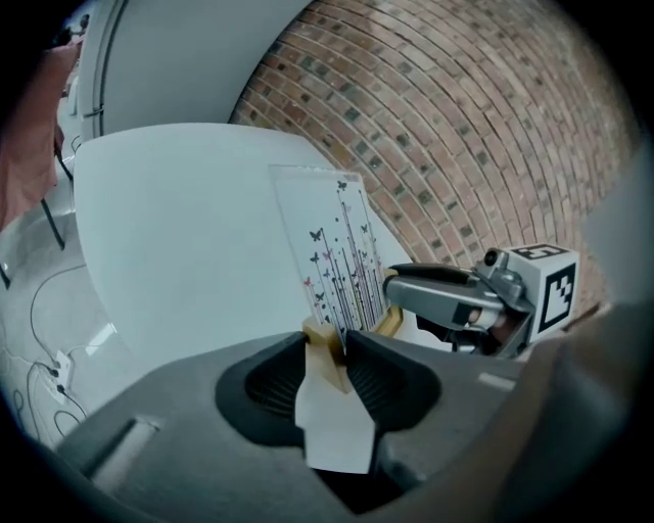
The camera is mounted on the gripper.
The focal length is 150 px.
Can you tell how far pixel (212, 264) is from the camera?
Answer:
12.7 cm
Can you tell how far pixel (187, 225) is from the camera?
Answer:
12.4 cm
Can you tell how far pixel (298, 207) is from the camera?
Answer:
9.4 cm
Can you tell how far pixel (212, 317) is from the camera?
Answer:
10.7 cm
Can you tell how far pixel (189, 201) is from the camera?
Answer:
13.4 cm
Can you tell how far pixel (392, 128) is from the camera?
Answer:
37.4 cm
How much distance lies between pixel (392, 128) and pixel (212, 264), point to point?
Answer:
57.5 cm
